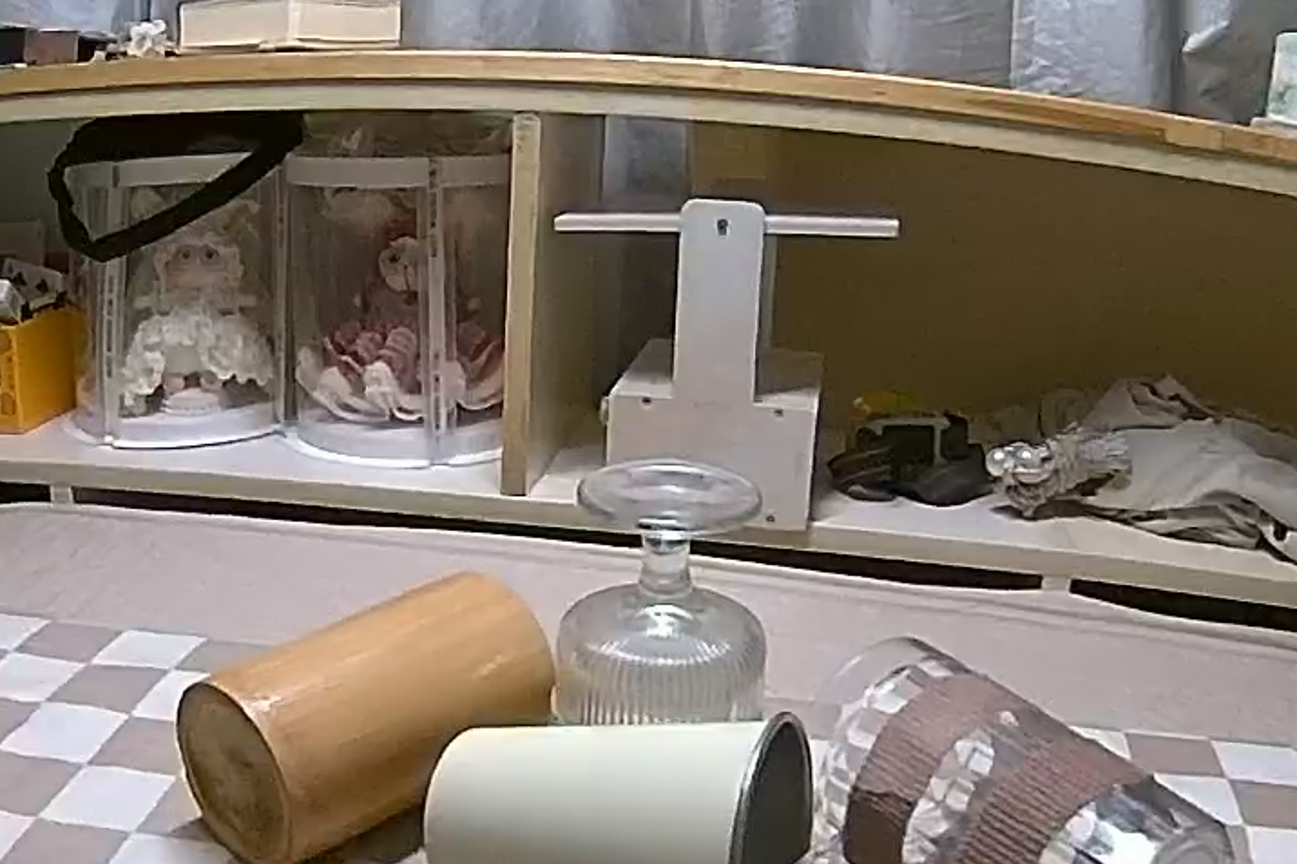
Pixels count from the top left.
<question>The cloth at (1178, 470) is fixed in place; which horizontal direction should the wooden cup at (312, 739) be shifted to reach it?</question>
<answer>Right</answer>
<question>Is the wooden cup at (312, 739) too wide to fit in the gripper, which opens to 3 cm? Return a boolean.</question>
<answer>True</answer>
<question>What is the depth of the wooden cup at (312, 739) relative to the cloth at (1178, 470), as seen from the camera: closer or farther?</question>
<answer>Closer</answer>
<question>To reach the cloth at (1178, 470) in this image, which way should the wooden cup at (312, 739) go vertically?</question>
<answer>Up</answer>
